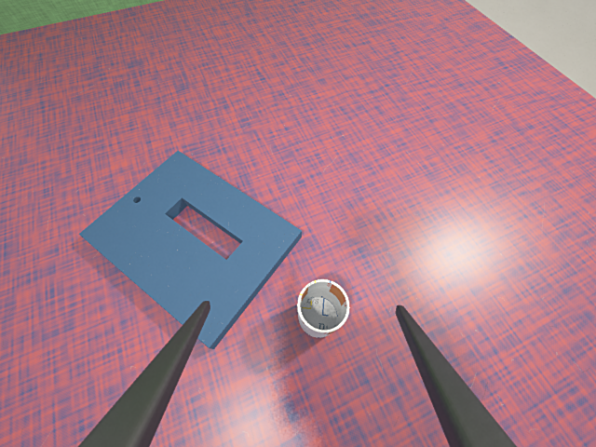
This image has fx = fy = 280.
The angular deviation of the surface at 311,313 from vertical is 90°.
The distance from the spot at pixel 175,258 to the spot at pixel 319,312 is 150 millimetres.
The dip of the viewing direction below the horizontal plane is 63°.
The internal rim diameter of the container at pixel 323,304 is 36 millimetres.
